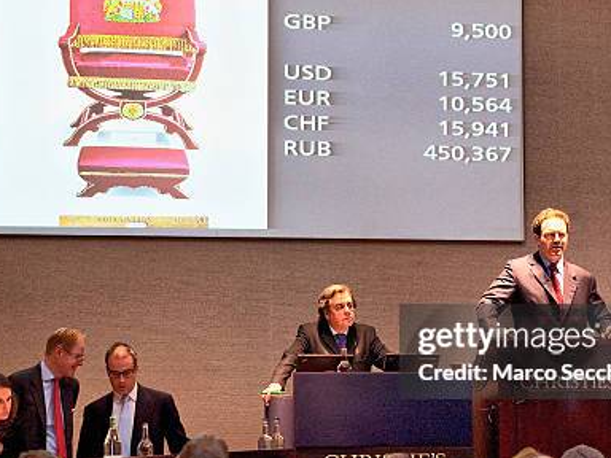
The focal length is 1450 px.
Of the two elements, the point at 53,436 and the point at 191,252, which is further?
the point at 191,252

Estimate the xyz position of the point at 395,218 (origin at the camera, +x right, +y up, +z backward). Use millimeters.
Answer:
(554, 64, -8944)

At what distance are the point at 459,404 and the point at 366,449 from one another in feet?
1.71

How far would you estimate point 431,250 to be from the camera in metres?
9.09

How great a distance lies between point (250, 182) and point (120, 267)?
93 cm

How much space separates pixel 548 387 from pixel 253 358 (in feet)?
10.0

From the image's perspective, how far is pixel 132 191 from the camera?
8.57m

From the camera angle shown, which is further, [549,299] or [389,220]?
[389,220]

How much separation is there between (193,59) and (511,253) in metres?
2.33

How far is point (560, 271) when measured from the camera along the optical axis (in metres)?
6.47

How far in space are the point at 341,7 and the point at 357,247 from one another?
148cm

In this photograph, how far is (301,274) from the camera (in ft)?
29.3

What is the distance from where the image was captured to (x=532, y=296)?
639cm

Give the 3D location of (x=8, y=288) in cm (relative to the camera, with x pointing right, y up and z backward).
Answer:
(-174, -35, -850)

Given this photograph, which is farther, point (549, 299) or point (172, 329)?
point (172, 329)

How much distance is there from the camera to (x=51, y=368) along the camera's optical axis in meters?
7.10

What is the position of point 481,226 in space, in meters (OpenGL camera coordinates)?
(1.09, 0.01, -9.03)

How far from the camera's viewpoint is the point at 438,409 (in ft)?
22.9

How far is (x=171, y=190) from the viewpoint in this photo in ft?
28.3

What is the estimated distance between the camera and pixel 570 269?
255 inches

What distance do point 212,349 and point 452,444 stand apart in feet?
7.38
